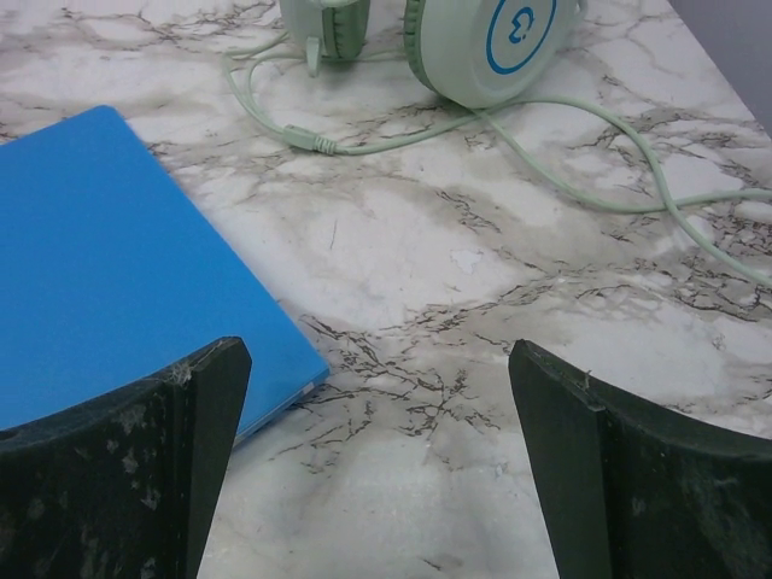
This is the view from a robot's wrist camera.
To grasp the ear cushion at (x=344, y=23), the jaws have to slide left.
